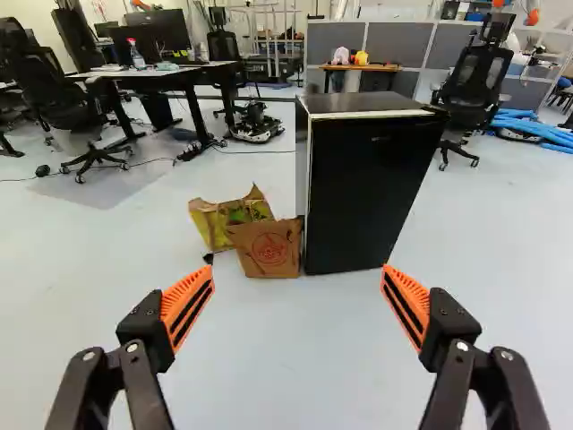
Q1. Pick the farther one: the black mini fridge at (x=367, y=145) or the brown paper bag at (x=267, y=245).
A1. brown paper bag

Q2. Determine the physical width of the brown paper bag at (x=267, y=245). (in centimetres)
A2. 31.4

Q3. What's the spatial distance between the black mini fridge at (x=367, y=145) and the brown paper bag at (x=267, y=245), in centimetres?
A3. 63.6

